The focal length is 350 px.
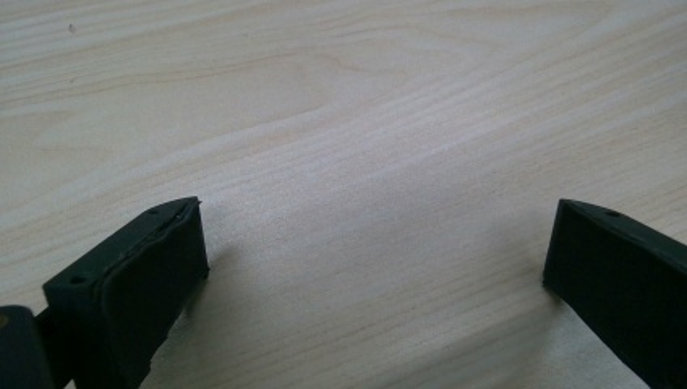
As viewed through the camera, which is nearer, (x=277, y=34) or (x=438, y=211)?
(x=438, y=211)

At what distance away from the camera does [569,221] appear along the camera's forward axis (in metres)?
0.075

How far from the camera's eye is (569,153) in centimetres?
11.5

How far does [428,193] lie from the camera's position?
10.9 centimetres

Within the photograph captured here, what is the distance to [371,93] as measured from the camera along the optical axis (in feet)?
0.415

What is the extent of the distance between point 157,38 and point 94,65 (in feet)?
0.084

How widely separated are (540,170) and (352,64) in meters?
0.076

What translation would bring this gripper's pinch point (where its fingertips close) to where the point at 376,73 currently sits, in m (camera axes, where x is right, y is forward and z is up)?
(0.003, 0.017, 0.052)

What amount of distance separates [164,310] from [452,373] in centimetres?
6.9

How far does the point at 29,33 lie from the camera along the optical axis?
0.141 metres

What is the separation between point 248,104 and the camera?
125mm

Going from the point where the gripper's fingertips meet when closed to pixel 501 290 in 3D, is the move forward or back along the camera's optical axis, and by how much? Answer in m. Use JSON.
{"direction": "back", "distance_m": 0.017}

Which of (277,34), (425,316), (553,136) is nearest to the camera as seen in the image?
(425,316)

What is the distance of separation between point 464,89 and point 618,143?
0.054 meters

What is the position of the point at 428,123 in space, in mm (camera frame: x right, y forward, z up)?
(29, 121, 24)

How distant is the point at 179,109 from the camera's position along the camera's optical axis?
4.88 inches

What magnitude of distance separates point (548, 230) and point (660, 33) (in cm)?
10.6

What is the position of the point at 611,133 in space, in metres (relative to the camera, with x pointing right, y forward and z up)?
(0.091, 0.119, 0.021)

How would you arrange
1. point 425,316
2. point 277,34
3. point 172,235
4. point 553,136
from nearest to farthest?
point 172,235, point 425,316, point 553,136, point 277,34

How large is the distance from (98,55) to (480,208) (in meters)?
0.152

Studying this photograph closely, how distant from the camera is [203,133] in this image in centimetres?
11.9

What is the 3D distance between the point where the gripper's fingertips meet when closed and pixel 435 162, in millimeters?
27

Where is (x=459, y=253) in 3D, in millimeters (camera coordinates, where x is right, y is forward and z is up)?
(33, 101, -17)

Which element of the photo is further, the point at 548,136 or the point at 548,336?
the point at 548,136

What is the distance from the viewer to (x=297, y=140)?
0.118 metres

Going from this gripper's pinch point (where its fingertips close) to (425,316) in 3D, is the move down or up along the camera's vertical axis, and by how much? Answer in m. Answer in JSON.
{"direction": "down", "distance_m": 0.025}
